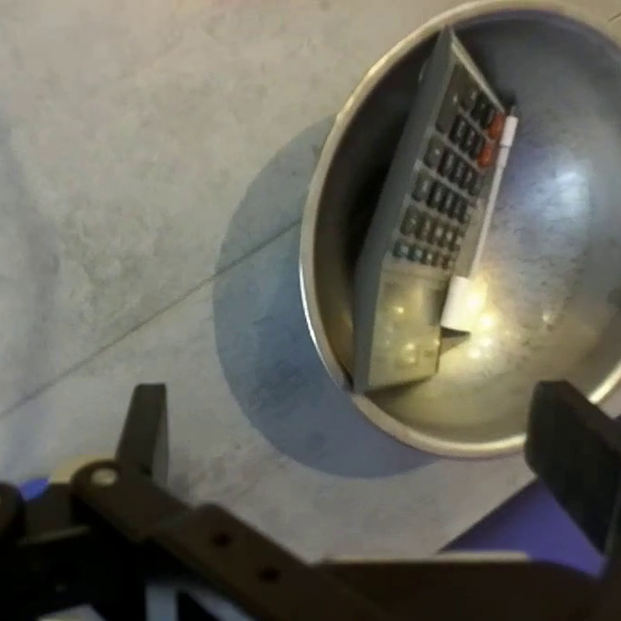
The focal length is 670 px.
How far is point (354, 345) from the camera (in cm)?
31.1
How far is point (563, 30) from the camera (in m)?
0.287
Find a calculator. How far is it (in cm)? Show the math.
Position in the image: (430, 216)
Edge pixels: (371, 389), (480, 72)
Span in the image = sqrt((480 - 371)**2 + (389 - 72)**2) = 335 px
Real span ~ 14.5 cm
Distance from the camera = focal length * real span / span in the image = 670 * 14.5 / 335 = 29.0 cm
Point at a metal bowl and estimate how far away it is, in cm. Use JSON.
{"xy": [581, 259], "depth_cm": 35.8}
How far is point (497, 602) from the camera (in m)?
0.088
